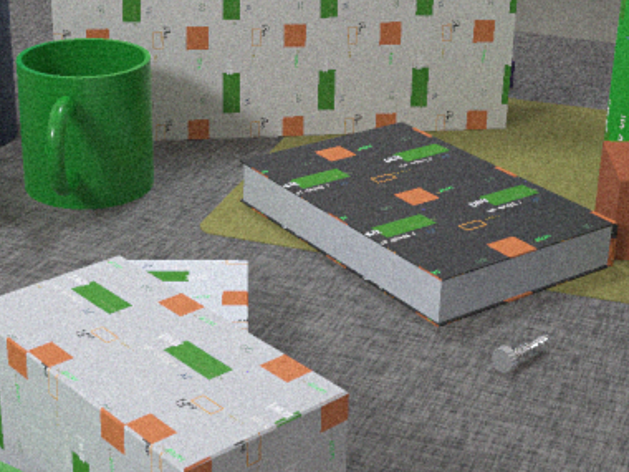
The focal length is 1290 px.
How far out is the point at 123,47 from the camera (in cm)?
77.3

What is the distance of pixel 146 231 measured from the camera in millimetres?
720

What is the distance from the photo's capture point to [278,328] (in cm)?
62.5

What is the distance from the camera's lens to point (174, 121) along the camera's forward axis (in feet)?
2.75

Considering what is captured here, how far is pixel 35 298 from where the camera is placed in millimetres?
479

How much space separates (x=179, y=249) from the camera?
0.70m

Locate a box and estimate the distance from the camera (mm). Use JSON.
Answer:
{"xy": [166, 451], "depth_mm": 394}
